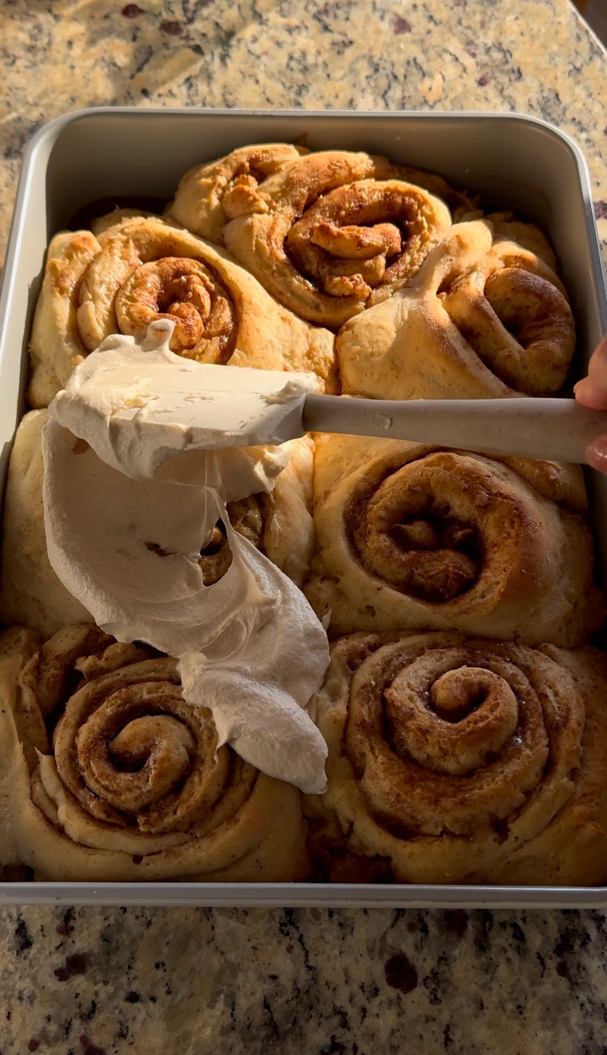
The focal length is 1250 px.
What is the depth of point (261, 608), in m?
0.42
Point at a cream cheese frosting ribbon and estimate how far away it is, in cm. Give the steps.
Location: (172, 599)
Edge pixels: (49, 422), (324, 783)
Apparent size = sqrt((324 - 49)^2 + (783 - 422)^2) = 454 px
Actual size: about 15.5 cm
Distance = focal length * actual size / apparent size = 1250 * 15.5 / 454 = 42.7 cm
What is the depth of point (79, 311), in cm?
48.6
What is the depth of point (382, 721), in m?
0.42
